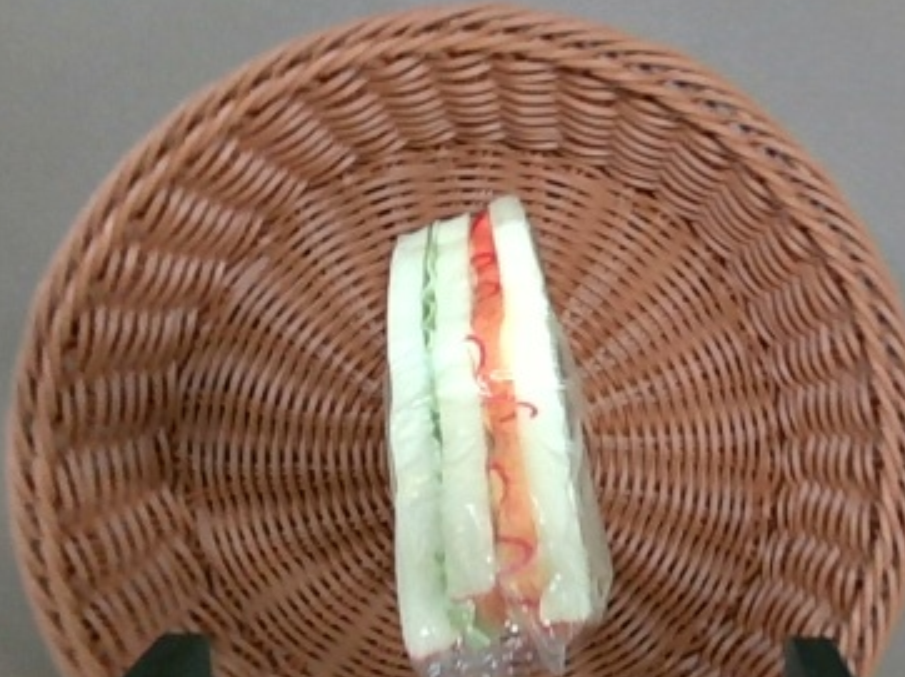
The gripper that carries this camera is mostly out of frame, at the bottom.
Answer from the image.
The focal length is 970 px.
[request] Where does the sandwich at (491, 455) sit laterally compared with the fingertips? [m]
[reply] 0.010m left
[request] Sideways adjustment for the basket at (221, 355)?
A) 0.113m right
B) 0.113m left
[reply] B
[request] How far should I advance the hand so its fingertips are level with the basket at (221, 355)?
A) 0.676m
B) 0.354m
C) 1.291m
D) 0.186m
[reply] D
